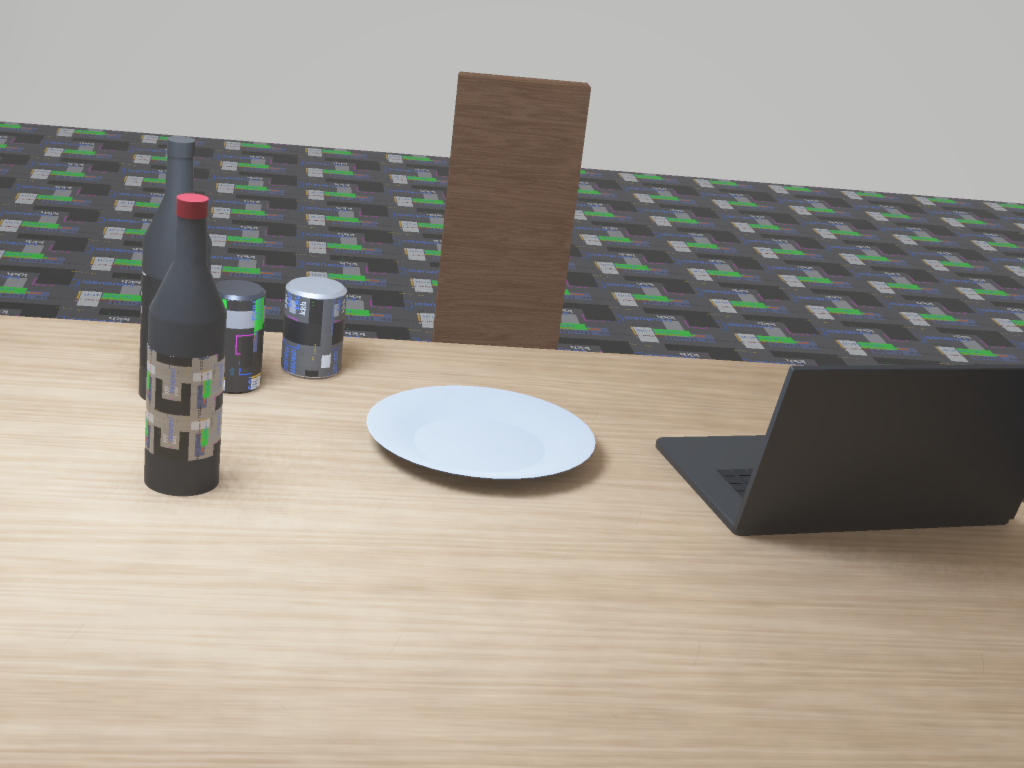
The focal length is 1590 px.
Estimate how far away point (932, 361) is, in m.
4.720
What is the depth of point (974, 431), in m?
1.655
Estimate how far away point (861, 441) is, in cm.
162.0
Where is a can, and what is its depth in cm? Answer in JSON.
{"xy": [313, 327], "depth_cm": 190.7}
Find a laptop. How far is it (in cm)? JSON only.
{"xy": [869, 452], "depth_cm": 163.4}
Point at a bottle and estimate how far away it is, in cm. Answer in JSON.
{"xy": [185, 365], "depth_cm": 155.3}
